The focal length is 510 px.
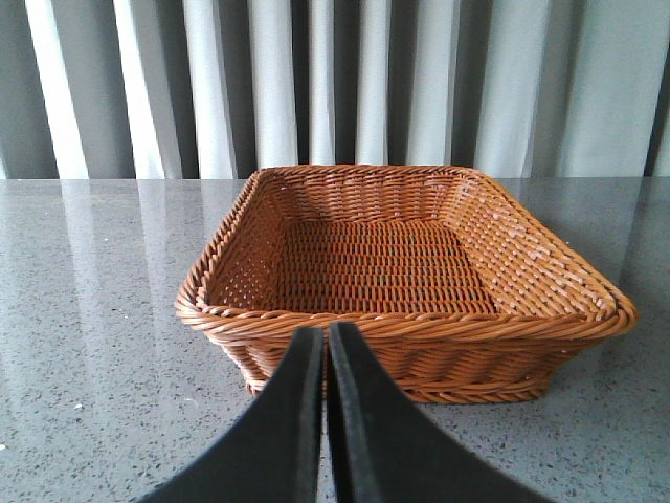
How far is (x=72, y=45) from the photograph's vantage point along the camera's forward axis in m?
0.70

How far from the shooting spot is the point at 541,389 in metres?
0.30

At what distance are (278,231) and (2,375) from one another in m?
0.26

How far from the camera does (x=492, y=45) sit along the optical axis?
28.97 inches

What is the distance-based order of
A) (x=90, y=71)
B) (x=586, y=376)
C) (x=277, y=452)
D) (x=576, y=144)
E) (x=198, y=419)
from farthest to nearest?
1. (x=576, y=144)
2. (x=90, y=71)
3. (x=586, y=376)
4. (x=198, y=419)
5. (x=277, y=452)

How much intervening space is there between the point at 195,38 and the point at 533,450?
0.65 metres

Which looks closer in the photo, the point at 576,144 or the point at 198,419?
the point at 198,419

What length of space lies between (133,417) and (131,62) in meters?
0.56

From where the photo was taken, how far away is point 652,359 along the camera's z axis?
34.0 centimetres

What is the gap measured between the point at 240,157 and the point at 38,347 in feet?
1.55

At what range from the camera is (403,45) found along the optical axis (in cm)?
74.0

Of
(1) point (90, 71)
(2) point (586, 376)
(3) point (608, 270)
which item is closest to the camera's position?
(2) point (586, 376)

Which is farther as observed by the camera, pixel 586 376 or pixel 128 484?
pixel 586 376

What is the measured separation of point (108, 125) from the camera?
76.0 cm

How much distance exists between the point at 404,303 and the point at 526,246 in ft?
0.33

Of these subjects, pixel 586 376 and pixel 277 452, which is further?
pixel 586 376

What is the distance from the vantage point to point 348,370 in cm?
8.8

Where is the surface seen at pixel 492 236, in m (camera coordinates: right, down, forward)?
(0.133, 0.007, 0.437)

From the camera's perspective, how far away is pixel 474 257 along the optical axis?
17.84 inches

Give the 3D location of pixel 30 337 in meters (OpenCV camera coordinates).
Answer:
(-0.215, 0.077, 0.365)

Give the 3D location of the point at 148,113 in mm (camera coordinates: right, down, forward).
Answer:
(-264, -161, 727)

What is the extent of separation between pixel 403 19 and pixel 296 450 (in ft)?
2.43

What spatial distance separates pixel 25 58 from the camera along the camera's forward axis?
28.82 inches
